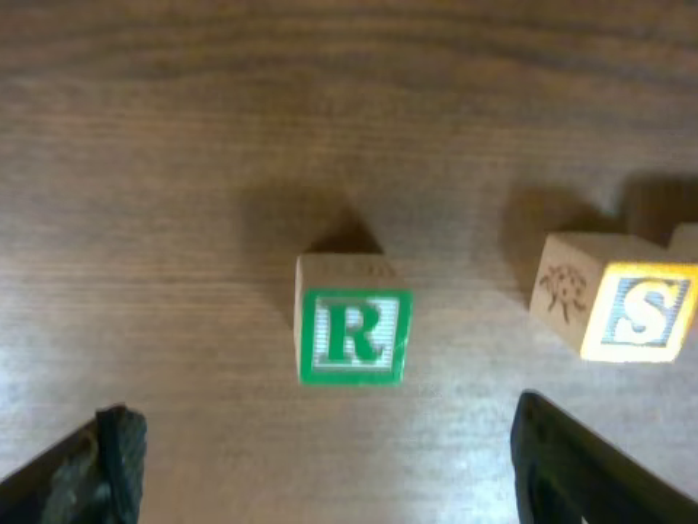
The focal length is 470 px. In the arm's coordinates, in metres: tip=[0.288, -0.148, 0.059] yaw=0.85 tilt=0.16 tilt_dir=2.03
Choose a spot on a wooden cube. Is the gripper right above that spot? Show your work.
Wooden cube: at (617, 290)
Going straight down, the gripper lands at: (300, 342)
Error right in the picture ~ 0.089 m
Error up in the picture ~ 0.013 m
Picture right, in the arm's axes = (cos(yaw), sin(yaw)) = (cos(0.85), sin(0.85)) = (0.660, 0.751)
Picture up, in the arm's axes = (-sin(yaw), cos(yaw)) = (-0.751, 0.660)
Move = error right * picture right + error up * picture up = 0.089 * (0.660, 0.751) + 0.013 * (-0.751, 0.660) = (0.049, 0.075) m
Target = tip + move = (0.288, -0.148) + (0.049, 0.075) = (0.337, -0.073) m
Distance to move = sqrt(0.049**2 + 0.075**2) = 0.090 m
Lined up (within 0.02 m)? 0.090 >= 0.02, so no
